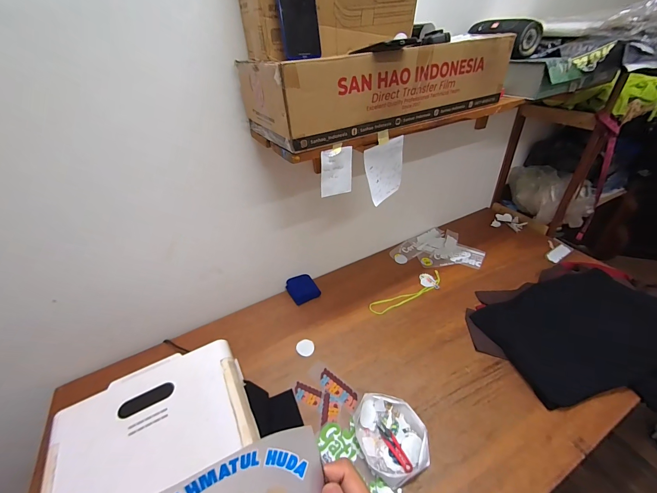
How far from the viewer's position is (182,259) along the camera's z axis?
95.5 cm

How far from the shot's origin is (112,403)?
69.0 centimetres

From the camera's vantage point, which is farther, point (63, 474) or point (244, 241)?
point (244, 241)

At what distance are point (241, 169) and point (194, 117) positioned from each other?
0.664 ft

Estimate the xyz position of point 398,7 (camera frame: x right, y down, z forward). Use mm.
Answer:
(154, -529, 643)

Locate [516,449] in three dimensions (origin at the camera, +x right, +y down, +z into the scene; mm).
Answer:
(469, 508, 727)

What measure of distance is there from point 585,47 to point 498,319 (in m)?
0.81

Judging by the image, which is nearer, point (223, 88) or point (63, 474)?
point (63, 474)

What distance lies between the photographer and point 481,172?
1535 millimetres

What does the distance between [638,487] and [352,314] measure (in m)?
1.48

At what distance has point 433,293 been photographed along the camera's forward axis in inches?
44.52

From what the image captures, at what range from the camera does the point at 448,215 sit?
1678mm

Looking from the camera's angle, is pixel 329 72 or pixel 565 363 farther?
pixel 565 363

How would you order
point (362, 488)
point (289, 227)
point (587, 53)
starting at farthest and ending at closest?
point (289, 227) → point (587, 53) → point (362, 488)

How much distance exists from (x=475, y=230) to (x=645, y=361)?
2.437 ft

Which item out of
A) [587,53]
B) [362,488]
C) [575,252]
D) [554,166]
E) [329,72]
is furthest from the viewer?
[554,166]

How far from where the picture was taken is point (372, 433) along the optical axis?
76.4 centimetres

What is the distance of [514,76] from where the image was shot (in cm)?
82.3

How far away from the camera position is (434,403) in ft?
2.69

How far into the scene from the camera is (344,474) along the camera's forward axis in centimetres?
25.7

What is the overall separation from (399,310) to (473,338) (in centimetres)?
25.4

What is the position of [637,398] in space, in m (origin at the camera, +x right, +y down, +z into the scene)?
(0.836, 0.413, 0.788)

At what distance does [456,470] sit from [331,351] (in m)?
0.44
